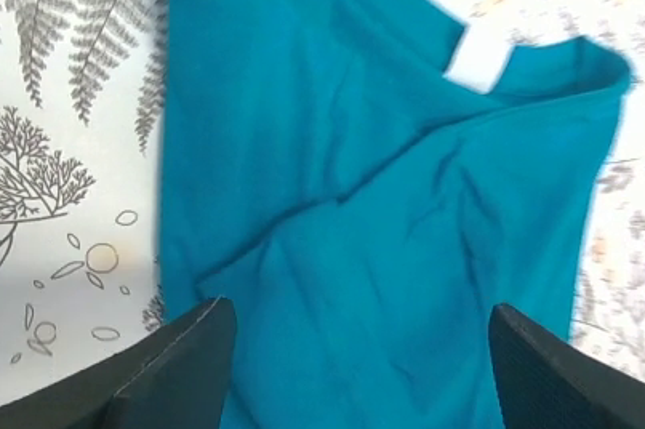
Aligning the TCP with the white neck label requires a shift to the right.
The Euclidean distance from the gripper fingertips to the teal cloth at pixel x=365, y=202 is 7.9 cm.
To be level with the white neck label, the gripper must still advance 14.0 cm.
